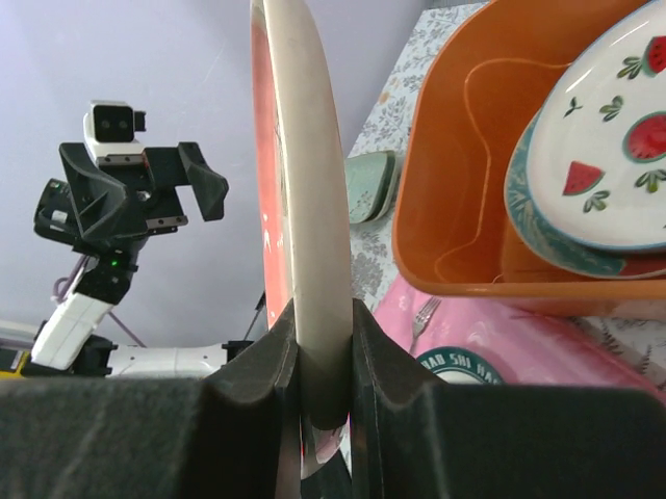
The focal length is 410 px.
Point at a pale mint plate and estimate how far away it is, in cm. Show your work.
Pixel: (372, 184)
Endpoints: (372, 152), (379, 218)
Apparent size = sqrt((379 - 372)**2 + (218 - 152)**2) = 66 px
Actual size ~ 12.1 cm
Distance from the camera = focal length * actual size / apparent size = 410 * 12.1 / 66 = 75.2 cm
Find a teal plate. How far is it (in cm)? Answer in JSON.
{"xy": [526, 203], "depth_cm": 40.6}
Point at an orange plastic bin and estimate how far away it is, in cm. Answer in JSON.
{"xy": [458, 156], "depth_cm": 43.3}
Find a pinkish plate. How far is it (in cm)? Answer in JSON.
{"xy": [303, 156], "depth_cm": 9.4}
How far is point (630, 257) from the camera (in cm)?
31.3
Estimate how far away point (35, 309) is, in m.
0.895
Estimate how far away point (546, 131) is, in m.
0.384
